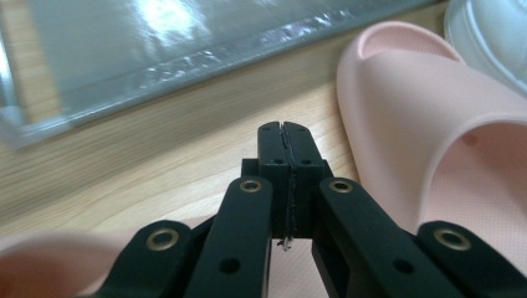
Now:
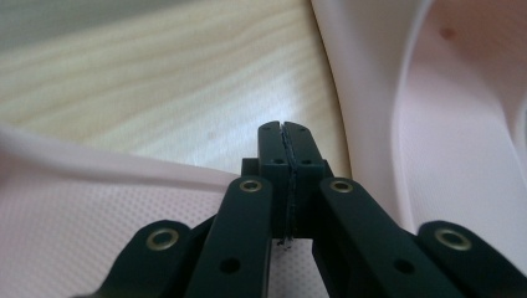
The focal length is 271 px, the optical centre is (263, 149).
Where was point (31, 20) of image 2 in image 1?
[125, 151]
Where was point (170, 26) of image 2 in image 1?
[224, 146]
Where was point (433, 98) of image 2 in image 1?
[455, 212]
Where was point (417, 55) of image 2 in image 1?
[439, 163]
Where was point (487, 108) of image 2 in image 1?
[512, 221]
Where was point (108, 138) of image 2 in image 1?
hidden
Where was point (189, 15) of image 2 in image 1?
[239, 134]
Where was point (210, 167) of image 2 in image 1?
hidden
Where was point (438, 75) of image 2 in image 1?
[460, 184]
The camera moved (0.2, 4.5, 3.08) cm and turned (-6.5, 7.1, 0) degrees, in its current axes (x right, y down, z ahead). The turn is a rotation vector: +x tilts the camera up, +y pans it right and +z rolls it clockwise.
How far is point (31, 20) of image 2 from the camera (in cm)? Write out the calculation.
In image 1: (125, 151)
Lens distortion: small
With the camera's turn undone = (125, 151) rotated by (6.5, -7.1, 0) degrees = (79, 119)
Shift in y = 119 − 20 = 99 px
Pixels from centre = 119 − 149 = -30 px
Depth = (focal length × move down − pixels from centre × move ahead) / shift = (271 × 4.5 − (-30) × 3.08) / 99 = (1219.5 − (-92.4)) / 99 = 1311.9 / 99 = 13.3 cm
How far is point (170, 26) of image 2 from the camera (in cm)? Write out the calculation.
In image 1: (224, 146)
Lens distortion: small
With the camera's turn undone = (224, 146) rotated by (6.5, -7.1, 0) degrees = (188, 115)
Shift in y = 115 − 26 = 89 px
Pixels from centre = 115 − 149 = -34 px
Depth = (focal length × move down − pixels from centre × move ahead) / shift = (271 × 4.5 − (-34) × 3.08) / 89 = (1219.5 − (-104.72)) / 89 = 1324.22 / 89 = 14.9 cm
